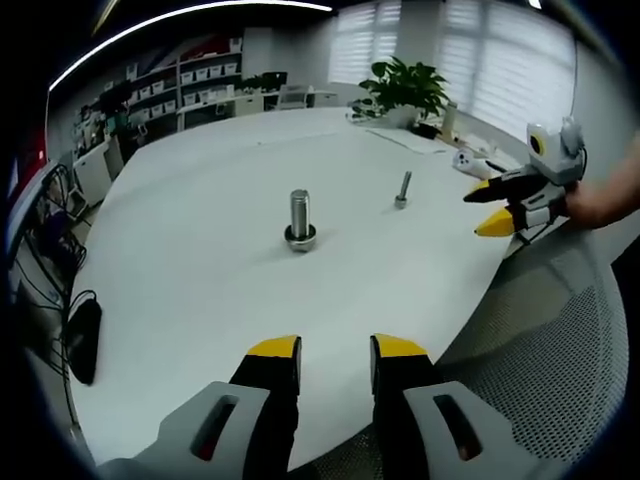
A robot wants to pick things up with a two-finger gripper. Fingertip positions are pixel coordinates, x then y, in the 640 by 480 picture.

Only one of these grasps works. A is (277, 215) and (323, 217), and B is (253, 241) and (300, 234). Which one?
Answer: A

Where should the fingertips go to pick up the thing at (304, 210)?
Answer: [[279, 219], [319, 217]]

